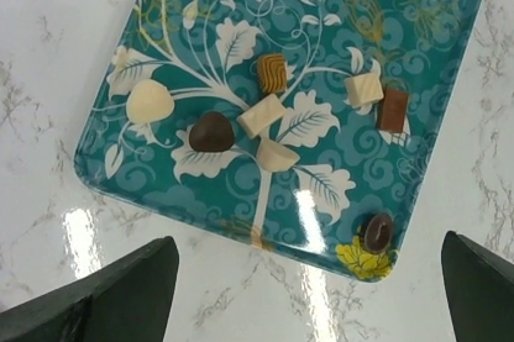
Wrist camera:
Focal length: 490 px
Query: A hand reaching in from which edge of the photo is more likely to knock the cream square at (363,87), left or right?
Result: right
Query: In a sideways sweep starting at the far left edge of the camera view, does the gripper line up with the cream square after or before its current spot?
Result: after
